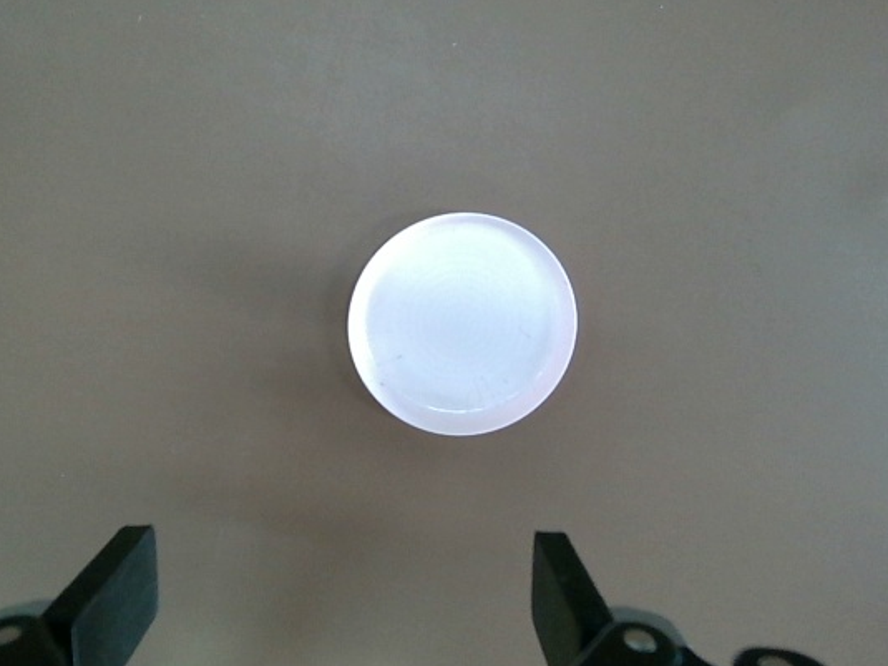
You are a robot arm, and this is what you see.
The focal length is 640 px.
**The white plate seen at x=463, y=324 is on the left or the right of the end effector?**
Right, judging by the image.

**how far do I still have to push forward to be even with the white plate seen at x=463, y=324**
The white plate seen at x=463, y=324 is 37.3 centimetres ahead.

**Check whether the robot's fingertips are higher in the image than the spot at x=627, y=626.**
Yes.

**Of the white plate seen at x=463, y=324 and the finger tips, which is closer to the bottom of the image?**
The finger tips are nearer the bottom of the image than the white plate seen at x=463, y=324.

